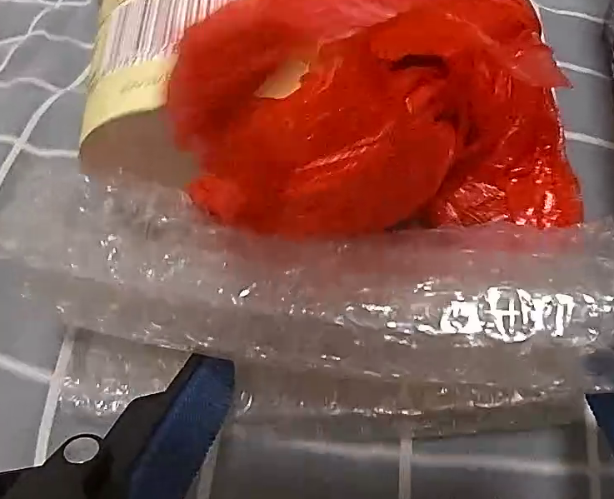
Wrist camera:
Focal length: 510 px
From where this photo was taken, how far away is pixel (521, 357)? Approximately 90 mm
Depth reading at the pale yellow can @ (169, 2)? Approximately 104 mm
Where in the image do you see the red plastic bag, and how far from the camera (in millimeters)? (377, 84), 84 mm
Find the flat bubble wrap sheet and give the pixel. (345, 301)
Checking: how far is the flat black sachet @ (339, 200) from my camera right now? Flat black sachet not found
